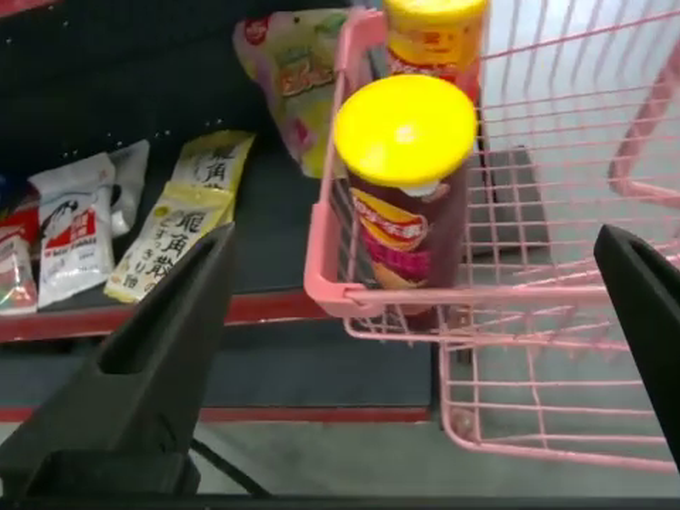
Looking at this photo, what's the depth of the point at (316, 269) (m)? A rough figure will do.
Roughly 0.29 m.
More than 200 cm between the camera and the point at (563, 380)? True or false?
false
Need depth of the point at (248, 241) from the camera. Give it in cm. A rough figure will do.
Approximately 63 cm.
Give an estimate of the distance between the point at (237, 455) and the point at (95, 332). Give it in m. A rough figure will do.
0.47 m
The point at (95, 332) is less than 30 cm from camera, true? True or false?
false
